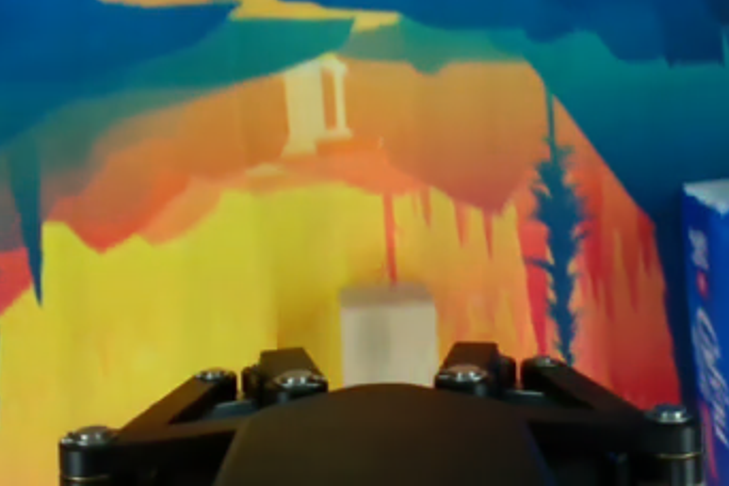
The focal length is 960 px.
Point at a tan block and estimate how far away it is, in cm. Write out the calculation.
Location: (391, 348)
Edges: (343, 336), (436, 333)
Span in the image = sqrt((436 - 343)**2 + (336 - 333)**2) = 93 px
Real span ~ 2.9 cm
Distance from the camera = focal length * real span / span in the image = 960 * 2.9 / 93 = 29.9 cm
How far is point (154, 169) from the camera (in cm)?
31.5
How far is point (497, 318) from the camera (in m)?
0.328
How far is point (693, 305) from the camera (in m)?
0.320
